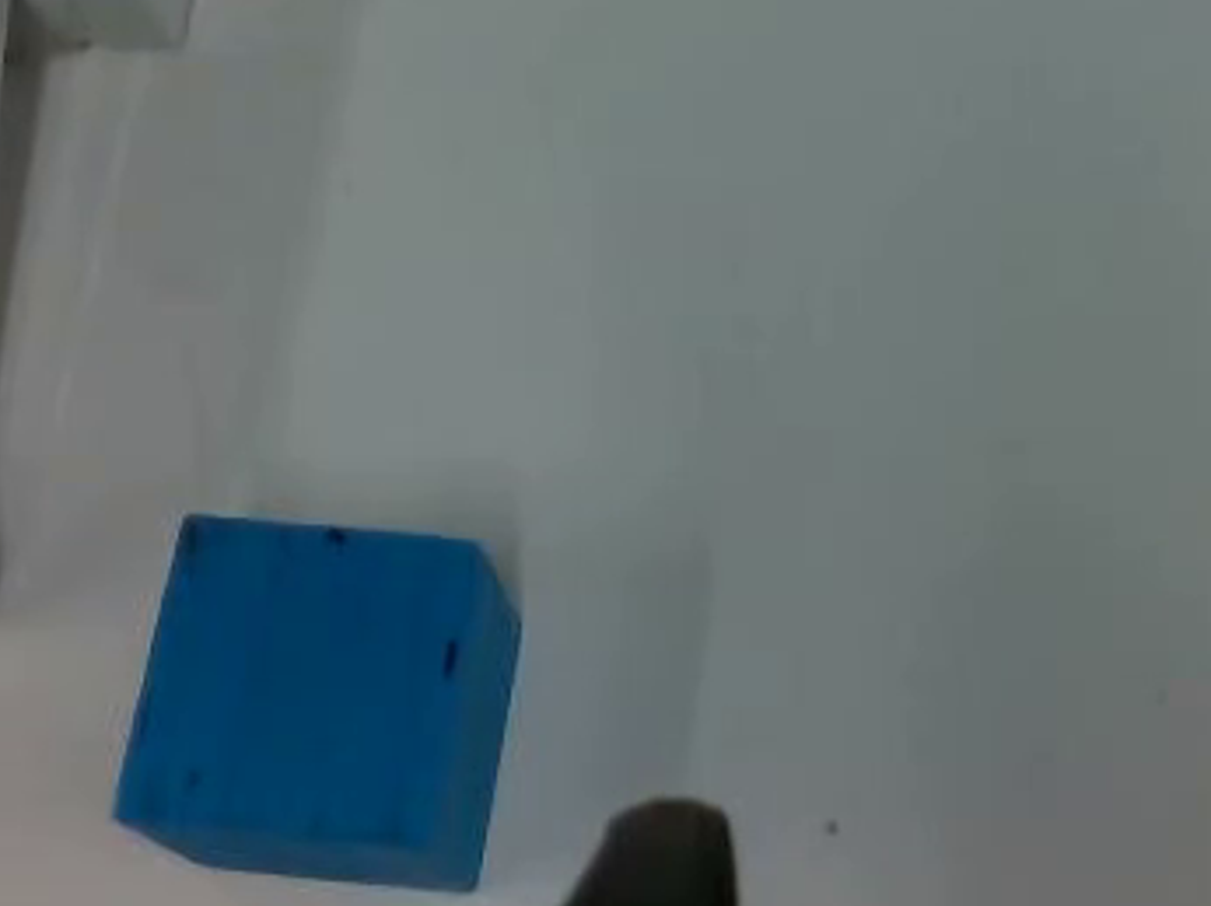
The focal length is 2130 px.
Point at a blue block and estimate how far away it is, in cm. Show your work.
Location: (330, 666)
Edges: (144, 681), (505, 721)
Apparent size = √((505 - 144)² + (721 - 681)²) = 363 px
Actual size ≈ 6.3 cm
Depth = focal length · actual size / apparent size = 2130 · 6.3 / 363 = 37.0 cm
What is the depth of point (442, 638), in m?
0.34
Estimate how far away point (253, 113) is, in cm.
44.3
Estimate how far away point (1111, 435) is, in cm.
40.8
